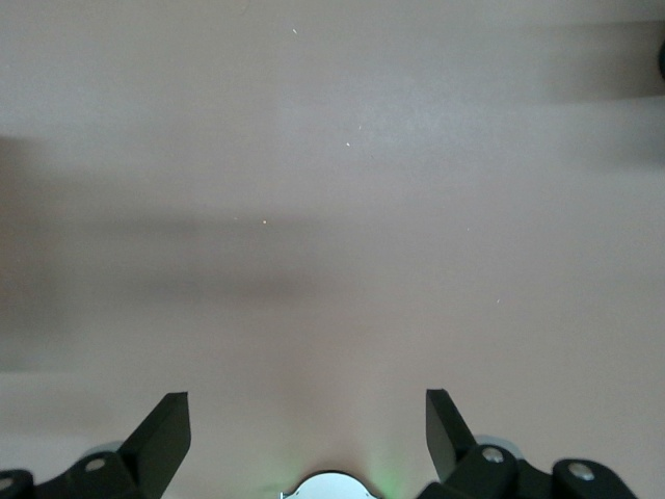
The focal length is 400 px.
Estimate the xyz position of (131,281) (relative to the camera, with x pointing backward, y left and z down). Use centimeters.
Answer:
(-65.2, 33.2, 4.9)

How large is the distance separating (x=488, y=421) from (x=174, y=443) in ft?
2.240

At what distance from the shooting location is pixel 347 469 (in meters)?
0.722

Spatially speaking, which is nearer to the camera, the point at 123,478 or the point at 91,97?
the point at 123,478

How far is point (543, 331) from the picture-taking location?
2.136 ft

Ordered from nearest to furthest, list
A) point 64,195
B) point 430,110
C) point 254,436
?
point 430,110 → point 64,195 → point 254,436

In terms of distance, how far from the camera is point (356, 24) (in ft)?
1.829

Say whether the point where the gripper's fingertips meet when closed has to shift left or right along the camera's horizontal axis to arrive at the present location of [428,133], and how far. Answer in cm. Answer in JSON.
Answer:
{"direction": "right", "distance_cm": 14.8}

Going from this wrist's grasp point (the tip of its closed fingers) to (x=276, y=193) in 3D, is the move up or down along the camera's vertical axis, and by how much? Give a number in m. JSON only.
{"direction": "up", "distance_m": 0.147}

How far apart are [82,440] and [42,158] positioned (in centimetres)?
50.0

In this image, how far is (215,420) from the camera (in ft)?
2.319

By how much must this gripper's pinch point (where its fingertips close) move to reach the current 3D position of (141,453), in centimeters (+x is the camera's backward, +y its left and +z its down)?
(5.0, 4.4, -0.2)

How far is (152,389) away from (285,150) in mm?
472

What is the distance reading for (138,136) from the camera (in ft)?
1.968

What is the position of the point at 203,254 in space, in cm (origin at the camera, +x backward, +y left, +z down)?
(-63.8, 21.0, 0.5)

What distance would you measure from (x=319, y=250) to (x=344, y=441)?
13.76 inches

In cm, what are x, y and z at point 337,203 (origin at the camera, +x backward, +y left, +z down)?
(-61.4, -0.3, -7.3)

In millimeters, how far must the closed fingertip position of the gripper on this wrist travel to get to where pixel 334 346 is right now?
514

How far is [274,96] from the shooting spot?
0.582 meters

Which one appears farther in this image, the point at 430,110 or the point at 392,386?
the point at 392,386

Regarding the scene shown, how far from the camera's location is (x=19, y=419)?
719 millimetres

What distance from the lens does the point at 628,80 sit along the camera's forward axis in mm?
562

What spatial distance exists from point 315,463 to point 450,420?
68.6cm

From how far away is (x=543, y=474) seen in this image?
104mm

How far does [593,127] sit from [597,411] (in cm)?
47.1

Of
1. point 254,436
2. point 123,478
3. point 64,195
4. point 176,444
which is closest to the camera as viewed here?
point 123,478

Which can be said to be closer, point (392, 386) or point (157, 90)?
point (157, 90)
